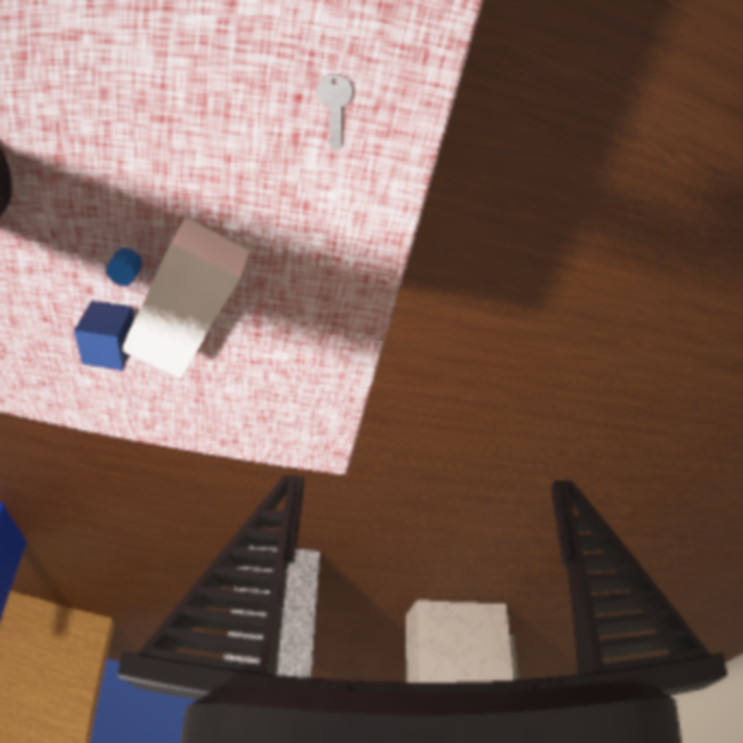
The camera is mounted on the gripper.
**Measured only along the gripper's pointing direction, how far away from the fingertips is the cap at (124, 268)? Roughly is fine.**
9 in.

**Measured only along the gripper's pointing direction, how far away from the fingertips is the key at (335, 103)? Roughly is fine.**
9 in.

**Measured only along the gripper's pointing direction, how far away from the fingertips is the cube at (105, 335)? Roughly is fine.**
8 in.

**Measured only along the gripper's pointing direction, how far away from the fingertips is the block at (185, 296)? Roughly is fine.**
8 in.

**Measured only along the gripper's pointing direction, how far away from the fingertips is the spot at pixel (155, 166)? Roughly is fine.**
9 in.

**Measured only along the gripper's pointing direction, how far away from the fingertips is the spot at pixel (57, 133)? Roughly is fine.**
9 in.

